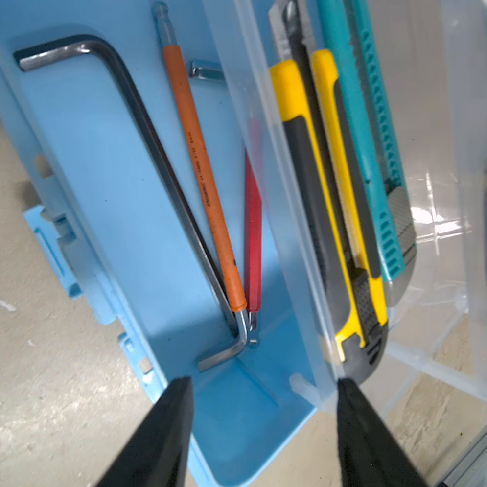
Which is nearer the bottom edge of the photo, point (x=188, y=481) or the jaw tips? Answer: Point (x=188, y=481)
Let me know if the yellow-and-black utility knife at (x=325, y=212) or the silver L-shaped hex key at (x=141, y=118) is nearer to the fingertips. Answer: The yellow-and-black utility knife
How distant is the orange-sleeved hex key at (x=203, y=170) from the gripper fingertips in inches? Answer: Roughly 5.3 inches
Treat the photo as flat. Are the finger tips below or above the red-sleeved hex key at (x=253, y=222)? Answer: Below
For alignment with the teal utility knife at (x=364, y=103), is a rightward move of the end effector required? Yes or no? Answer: Yes
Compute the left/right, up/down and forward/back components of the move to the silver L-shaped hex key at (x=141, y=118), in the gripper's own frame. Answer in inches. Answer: 2.5 inches left, 1.9 inches up, 4.9 inches forward
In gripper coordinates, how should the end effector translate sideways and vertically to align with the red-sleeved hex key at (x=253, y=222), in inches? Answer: 0.2 inches left, 1.0 inches down
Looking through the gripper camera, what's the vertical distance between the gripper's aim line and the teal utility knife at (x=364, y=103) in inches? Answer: 2.4 inches up
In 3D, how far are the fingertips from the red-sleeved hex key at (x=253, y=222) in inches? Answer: Roughly 5.7 inches
